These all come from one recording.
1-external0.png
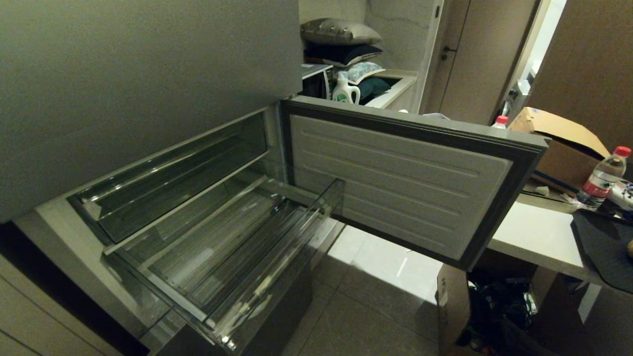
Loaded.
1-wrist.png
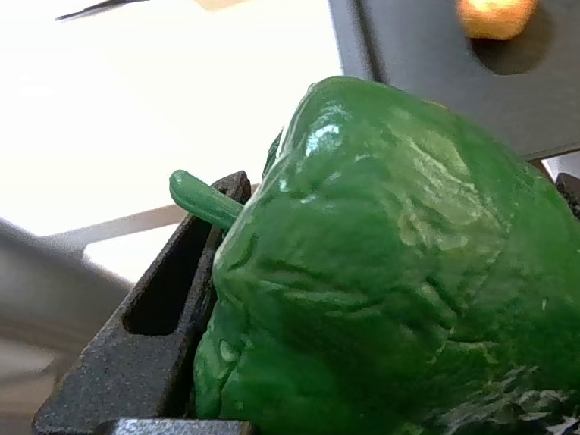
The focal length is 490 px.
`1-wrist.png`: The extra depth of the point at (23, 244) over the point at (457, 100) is 0.07 meters.
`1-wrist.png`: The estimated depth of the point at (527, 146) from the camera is 0.36 meters.
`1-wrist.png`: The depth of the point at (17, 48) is 0.58 meters.
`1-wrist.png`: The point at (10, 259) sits 0.46 meters from the camera.
